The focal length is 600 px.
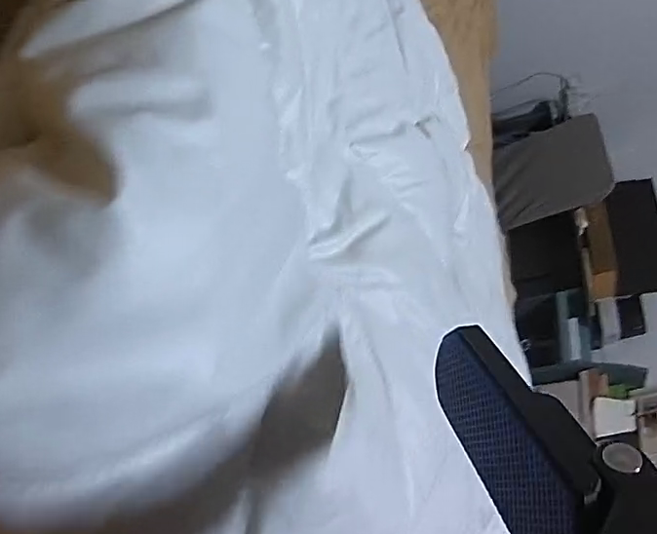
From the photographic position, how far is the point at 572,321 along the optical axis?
1.927 meters

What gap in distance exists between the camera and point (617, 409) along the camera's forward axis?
1842 mm

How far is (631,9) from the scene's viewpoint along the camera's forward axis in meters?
1.892

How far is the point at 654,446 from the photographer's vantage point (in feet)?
5.992

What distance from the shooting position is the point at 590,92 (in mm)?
2257

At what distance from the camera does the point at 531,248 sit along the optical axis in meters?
2.095

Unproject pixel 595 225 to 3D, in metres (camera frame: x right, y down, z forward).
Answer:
(0.989, -0.106, 2.057)

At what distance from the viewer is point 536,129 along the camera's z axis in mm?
2247

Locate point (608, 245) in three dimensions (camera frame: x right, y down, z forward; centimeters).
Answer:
(102.8, -3.2, 202.3)

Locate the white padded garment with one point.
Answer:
(199,204)

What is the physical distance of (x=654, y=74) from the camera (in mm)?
2140
